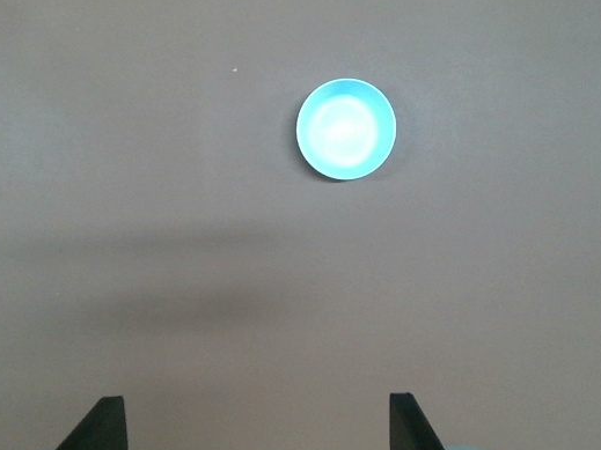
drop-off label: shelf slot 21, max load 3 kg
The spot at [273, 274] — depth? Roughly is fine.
61 cm.
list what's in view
light blue bowl, two dark gripper fingertips, grey surface, sliver of something pale blue at the bottom edge
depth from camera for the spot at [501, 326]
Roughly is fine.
62 cm.
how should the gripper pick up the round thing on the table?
pinch it gently by the rim, keep it level
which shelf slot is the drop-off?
slot 21
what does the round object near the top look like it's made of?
It looks like smooth plastic.
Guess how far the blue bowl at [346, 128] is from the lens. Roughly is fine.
58 cm.
